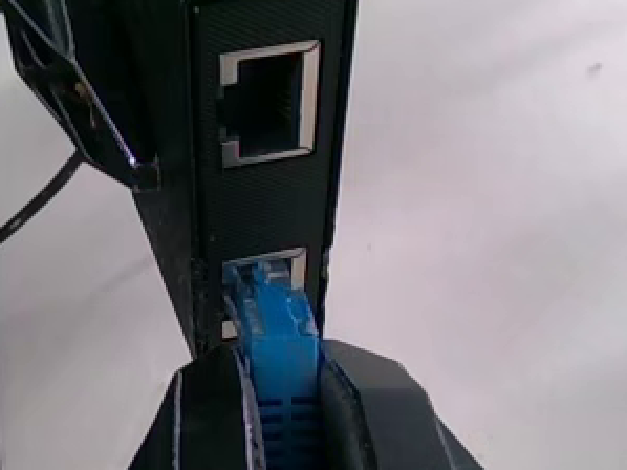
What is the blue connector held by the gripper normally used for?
It is normally used to plug a network cable into a device.
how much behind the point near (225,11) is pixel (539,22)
Roughly 22.9 cm farther from the camera.
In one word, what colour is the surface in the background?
White
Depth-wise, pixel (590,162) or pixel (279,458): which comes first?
Pixel (279,458) is the nearer one.
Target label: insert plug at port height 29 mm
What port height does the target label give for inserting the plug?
The label gives a port height of 29 mm.
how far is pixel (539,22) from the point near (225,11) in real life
roughly 25.2 cm
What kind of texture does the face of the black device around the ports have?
It has a fine pattern of thin ridges or lines.
